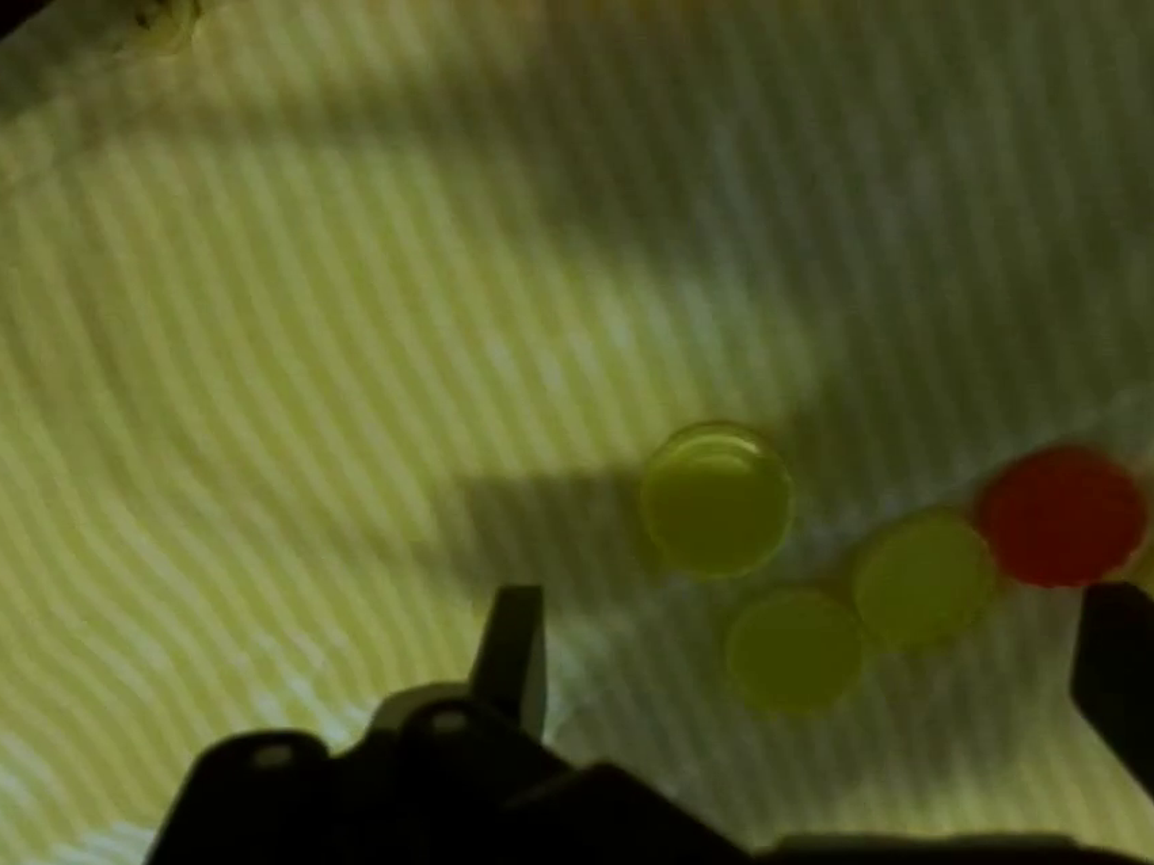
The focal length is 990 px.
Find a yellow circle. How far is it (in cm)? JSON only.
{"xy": [718, 498], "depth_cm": 20.5}
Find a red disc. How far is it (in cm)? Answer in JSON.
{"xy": [1062, 515], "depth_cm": 20.6}
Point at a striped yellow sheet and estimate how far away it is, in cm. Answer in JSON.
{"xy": [300, 353], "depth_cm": 20.3}
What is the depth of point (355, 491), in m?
0.211
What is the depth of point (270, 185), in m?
0.196
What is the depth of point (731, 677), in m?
0.225
